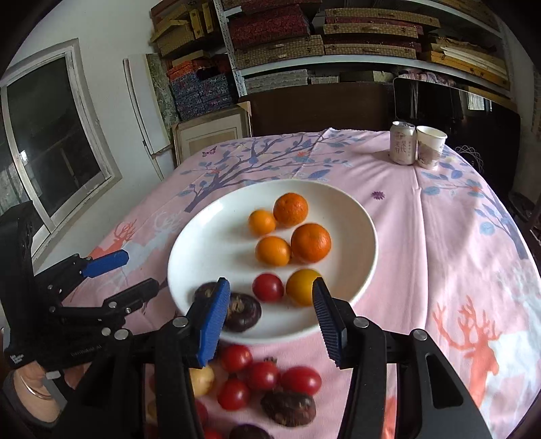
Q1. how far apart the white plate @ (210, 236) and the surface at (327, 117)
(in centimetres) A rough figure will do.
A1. 108

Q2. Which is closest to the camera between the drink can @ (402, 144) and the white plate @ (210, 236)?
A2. white plate

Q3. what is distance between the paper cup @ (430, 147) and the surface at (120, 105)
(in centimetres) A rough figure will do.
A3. 163

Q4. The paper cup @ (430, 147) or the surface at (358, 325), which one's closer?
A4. surface at (358, 325)

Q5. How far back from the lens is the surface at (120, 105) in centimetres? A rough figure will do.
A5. 93

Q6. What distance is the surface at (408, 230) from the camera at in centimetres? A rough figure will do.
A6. 25

